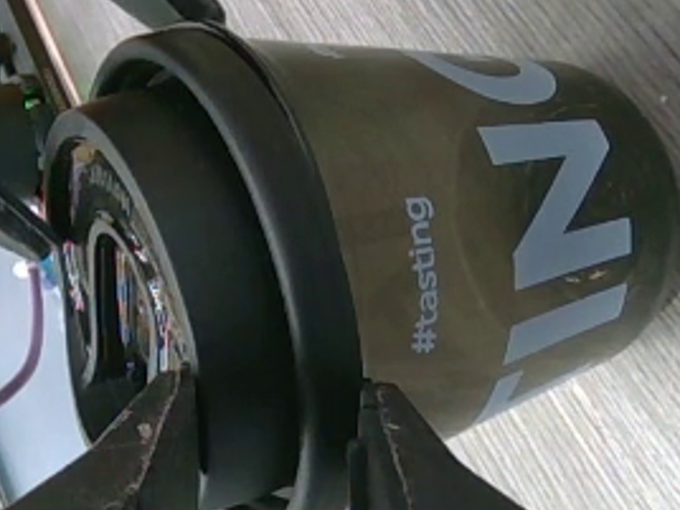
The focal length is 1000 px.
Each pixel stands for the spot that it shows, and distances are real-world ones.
The spot at (508,24) and the spot at (313,191) are 12 centimetres apart.
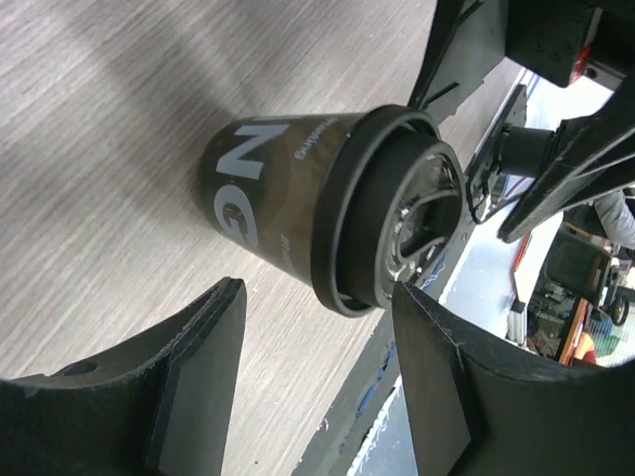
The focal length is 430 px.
The spot at (206,470) and the spot at (276,0) are 22 centimetres apart.
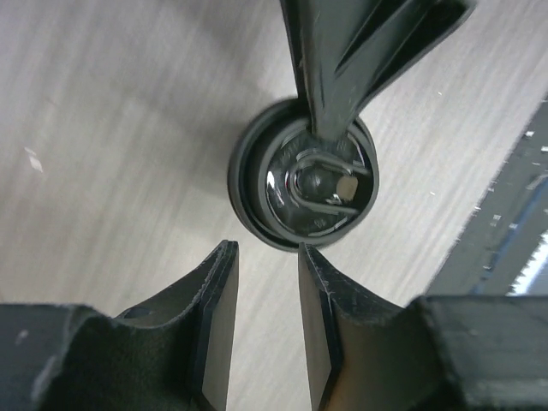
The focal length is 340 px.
The spot at (156,331) and the spot at (138,56) are 25 centimetres apart.
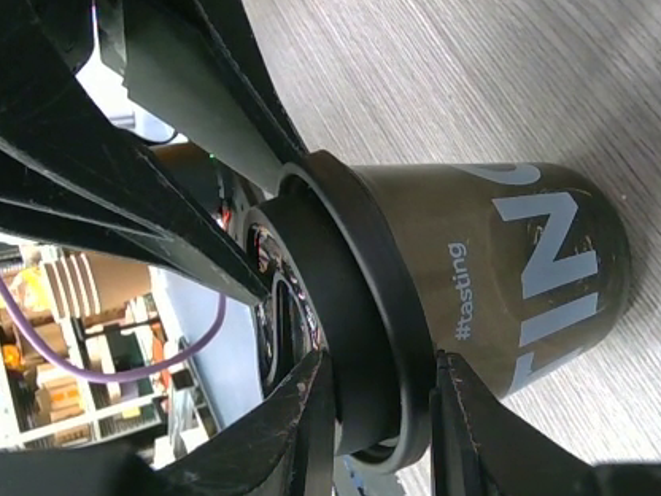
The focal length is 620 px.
The spot at (401,331) and the spot at (618,2) are 12 centimetres apart.
